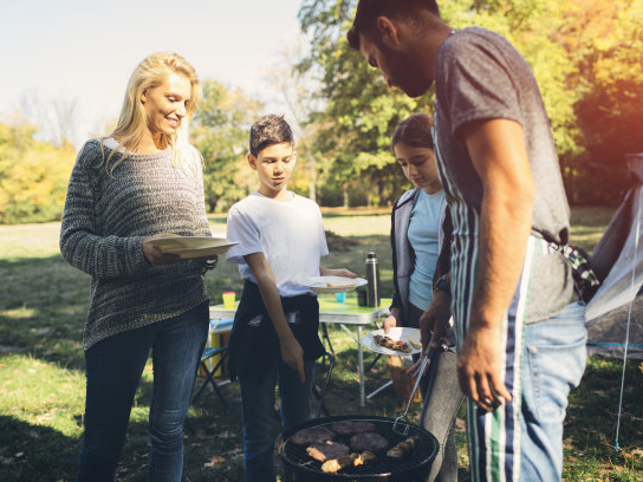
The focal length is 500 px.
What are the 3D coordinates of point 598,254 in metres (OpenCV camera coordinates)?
(2.44, 0.12, 4.46)

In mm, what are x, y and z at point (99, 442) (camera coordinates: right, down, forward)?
(-866, 787, 1920)

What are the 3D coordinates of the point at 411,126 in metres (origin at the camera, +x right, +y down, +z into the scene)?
(0.47, -0.59, 2.60)

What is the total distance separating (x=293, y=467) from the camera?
167 cm

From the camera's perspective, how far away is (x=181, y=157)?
222 cm

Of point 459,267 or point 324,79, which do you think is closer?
point 459,267

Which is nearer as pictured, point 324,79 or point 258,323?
point 258,323

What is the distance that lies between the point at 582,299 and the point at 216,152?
41.4 m

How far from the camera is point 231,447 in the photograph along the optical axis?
3713 millimetres

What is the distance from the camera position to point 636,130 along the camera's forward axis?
25.0 m

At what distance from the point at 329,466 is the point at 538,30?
2379 cm

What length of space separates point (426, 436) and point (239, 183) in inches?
1544

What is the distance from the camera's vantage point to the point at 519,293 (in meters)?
1.20

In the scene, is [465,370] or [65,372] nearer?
[465,370]

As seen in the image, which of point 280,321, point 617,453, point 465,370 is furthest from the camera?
point 617,453

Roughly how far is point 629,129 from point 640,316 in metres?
24.9

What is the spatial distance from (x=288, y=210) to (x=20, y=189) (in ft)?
118

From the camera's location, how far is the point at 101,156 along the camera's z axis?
1.97 m

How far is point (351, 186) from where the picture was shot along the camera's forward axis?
137 feet

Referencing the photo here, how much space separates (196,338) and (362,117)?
19965 mm

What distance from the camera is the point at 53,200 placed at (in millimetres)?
33642

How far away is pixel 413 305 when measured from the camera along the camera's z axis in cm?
291

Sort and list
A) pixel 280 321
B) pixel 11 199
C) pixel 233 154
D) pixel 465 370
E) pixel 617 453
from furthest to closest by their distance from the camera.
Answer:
pixel 233 154 > pixel 11 199 > pixel 617 453 > pixel 280 321 > pixel 465 370
